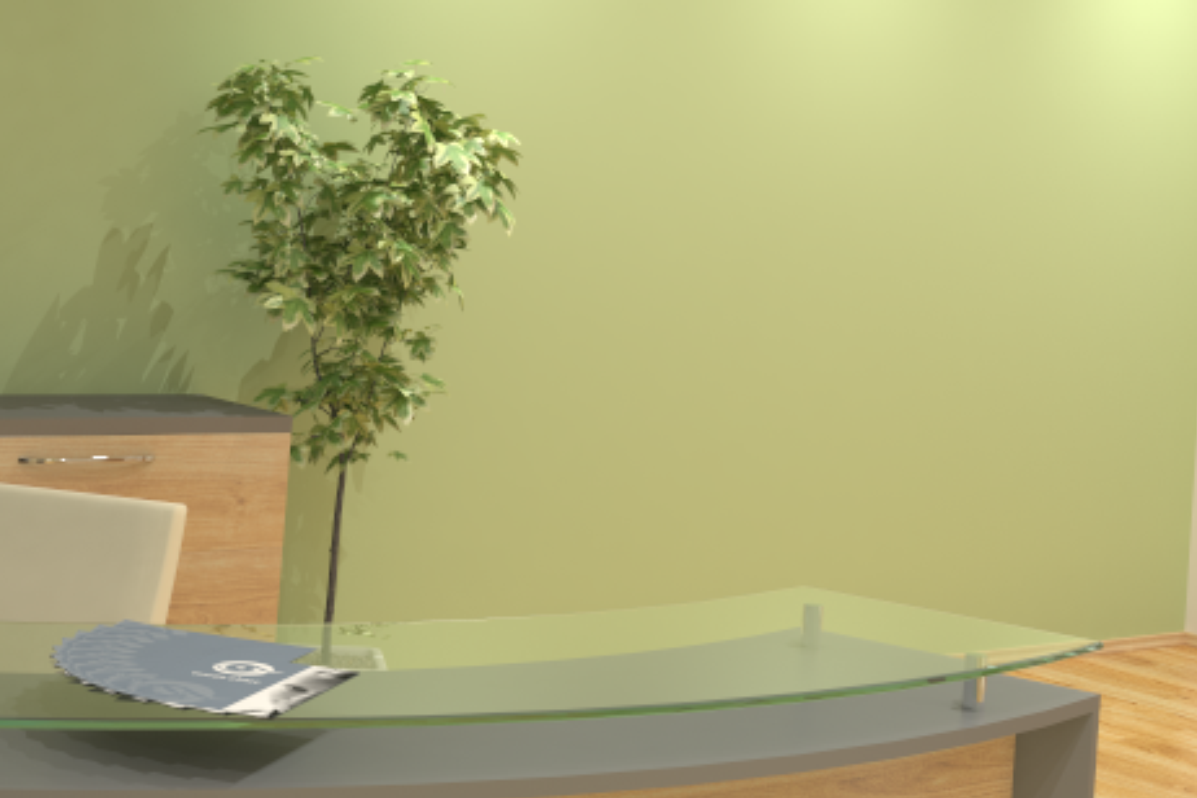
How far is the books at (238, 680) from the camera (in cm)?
209.8
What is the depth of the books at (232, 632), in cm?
222.8
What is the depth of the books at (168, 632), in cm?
221.0
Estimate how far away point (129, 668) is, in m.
2.154
